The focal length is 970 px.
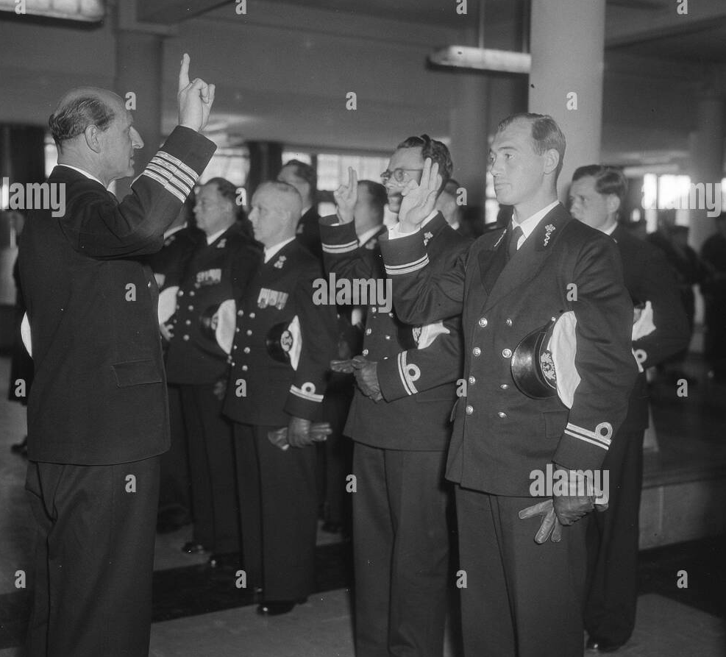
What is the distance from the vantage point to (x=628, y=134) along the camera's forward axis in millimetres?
13280

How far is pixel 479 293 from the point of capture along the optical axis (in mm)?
2353

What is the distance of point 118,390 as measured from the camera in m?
2.26

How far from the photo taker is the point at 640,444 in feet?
10.8

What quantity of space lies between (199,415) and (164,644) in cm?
127

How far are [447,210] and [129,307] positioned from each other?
175cm

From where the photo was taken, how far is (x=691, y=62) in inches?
446

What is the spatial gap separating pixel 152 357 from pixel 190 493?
244 cm

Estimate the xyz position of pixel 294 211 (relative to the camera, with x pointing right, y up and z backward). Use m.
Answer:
(-0.25, 0.42, -3.51)

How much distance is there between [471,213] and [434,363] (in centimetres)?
469

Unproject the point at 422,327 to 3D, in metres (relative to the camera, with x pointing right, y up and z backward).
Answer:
(0.17, 0.00, -2.72)

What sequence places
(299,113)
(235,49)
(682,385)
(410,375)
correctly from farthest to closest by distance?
(299,113) > (235,49) > (682,385) > (410,375)

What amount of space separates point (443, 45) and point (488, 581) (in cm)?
863

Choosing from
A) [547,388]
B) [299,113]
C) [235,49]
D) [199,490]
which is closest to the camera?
[547,388]

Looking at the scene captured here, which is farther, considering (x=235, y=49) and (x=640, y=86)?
(x=640, y=86)

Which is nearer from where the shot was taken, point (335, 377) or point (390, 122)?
point (335, 377)

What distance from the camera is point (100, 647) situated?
2.26 metres

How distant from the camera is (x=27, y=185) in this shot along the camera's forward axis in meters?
2.56

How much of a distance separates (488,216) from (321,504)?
15.4m

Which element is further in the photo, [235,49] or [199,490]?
[235,49]

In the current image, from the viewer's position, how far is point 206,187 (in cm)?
418

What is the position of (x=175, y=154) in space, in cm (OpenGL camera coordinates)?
(-41, 38, -211)

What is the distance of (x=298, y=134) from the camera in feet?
46.4
